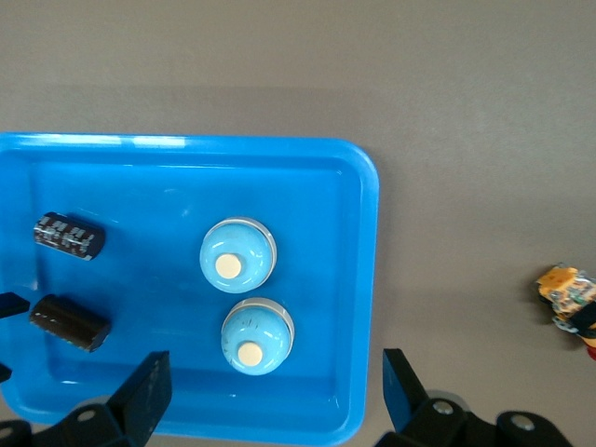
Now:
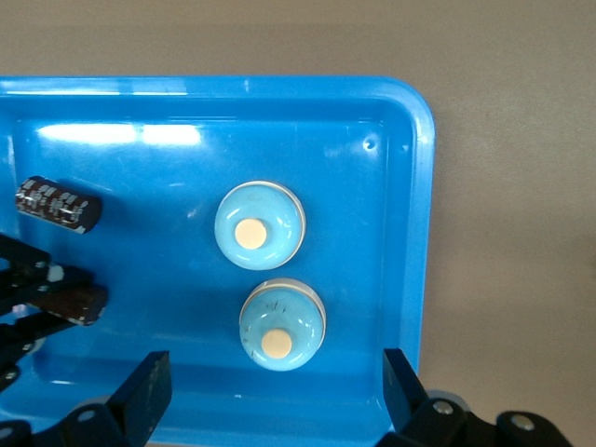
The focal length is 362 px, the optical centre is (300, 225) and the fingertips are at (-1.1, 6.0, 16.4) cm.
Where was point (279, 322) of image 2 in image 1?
[252, 336]
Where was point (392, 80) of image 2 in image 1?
[345, 143]
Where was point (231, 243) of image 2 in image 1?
[212, 272]
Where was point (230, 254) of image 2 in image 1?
[212, 280]
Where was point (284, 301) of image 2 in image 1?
[257, 318]
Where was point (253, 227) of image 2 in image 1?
[230, 261]
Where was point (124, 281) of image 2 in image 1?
[124, 299]
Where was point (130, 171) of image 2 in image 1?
[130, 207]
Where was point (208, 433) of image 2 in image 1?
[197, 426]
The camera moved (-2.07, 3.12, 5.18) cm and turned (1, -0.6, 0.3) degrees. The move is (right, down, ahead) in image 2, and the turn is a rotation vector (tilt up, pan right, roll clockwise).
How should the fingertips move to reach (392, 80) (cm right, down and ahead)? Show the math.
In image 1: (345, 143)
Lens distortion: small
Without the rotation = (345, 143) rotated by (-1, 0.6, -0.3) degrees = (348, 149)
Shift in y = 149 - 80 = 69 px
Pixels from centre = 149 - 225 = -76 px
Depth = (focal length * move down - pixels from centre * move ahead) / shift = (362 * 3.12 - (-76) * 5.18) / 69 = (1129.44 - (-393.68)) / 69 = 1523.12 / 69 = 22.1 cm
Right of the camera = (x - centre x) * depth / focal length = (392 - 300) * 22.1 / 362 = 5.6 cm
Down from the camera = (y - centre y) * depth / focal length = (80 - 225) * 22.1 / 362 = -8.9 cm
Offset = (right, down, depth) - fingertips = (5.6, -8.9, 22.1) - (-1.1, 6.0, 16.4) = (6.7, -14.9, 5.7) cm
Would closing now pinch that exact spot? no
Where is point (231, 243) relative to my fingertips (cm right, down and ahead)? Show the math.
In image 1: (212, 272)
Lens distortion: small
Without the rotation = (212, 272) rotated by (-1, 0.6, -0.3) degrees = (216, 279)
Shift in y = 279 - 243 = 36 px
Pixels from centre = 279 - 225 = 54 px
Depth = (focal length * move down - pixels from centre * move ahead) / shift = (362 * 3.12 - 54 * 5.18) / 36 = (1129.44 - 279.72) / 36 = 849.72 / 36 = 23.6 cm
Right of the camera = (x - centre x) * depth / focal length = (231 - 300) * 23.6 / 362 = -4.5 cm
Down from the camera = (y - centre y) * depth / focal length = (243 - 225) * 23.6 / 362 = 1.2 cm
Offset = (right, down, depth) - fingertips = (-4.5, 1.2, 23.6) - (-1.1, 6.0, 16.4) = (-3.4, -4.8, 7.2) cm
Would closing now pinch that exact spot? no
